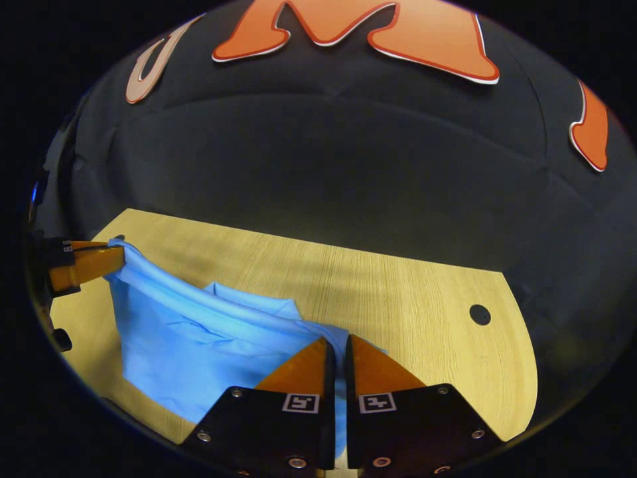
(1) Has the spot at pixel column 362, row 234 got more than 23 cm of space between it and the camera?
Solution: yes
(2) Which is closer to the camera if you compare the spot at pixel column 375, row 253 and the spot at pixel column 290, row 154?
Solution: spot at pixel column 290, row 154
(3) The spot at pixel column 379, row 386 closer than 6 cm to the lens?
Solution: no
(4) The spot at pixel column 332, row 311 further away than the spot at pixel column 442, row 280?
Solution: no
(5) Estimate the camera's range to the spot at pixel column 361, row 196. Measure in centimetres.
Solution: 30
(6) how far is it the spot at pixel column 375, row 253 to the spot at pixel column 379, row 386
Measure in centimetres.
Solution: 33
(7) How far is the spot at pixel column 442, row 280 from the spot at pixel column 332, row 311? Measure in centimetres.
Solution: 22
